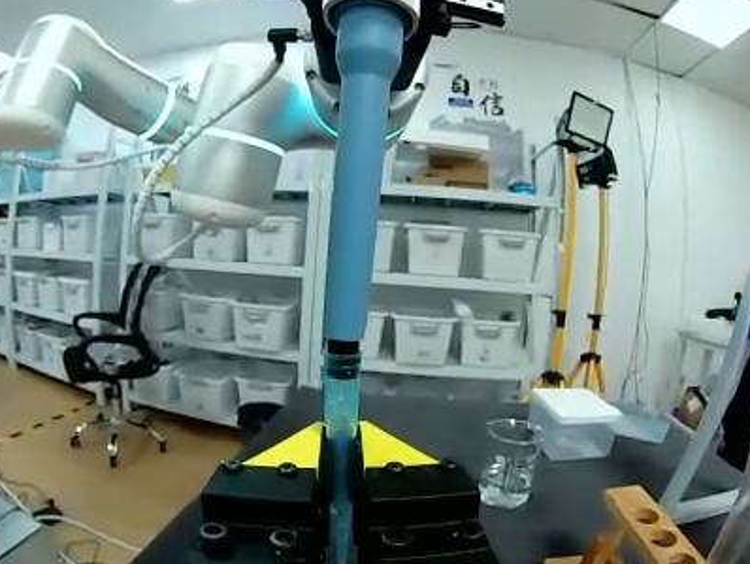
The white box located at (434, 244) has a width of 25 cm.
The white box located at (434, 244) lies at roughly 180 cm from the camera.
